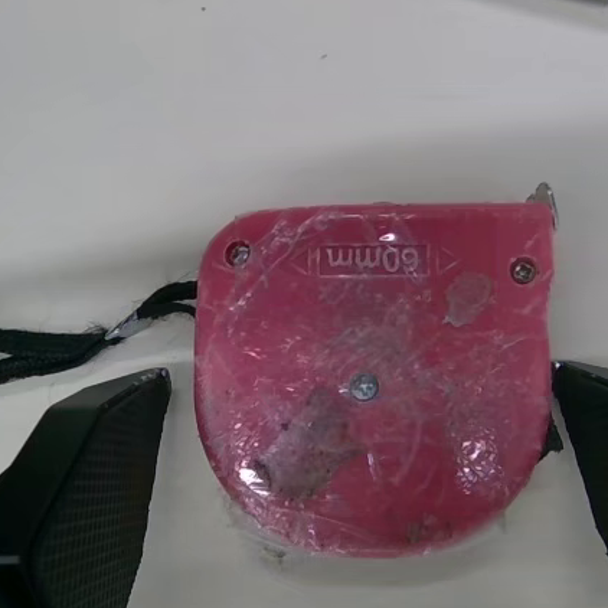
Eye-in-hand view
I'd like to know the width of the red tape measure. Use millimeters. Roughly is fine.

56 mm

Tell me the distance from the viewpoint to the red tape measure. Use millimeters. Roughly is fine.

86 mm

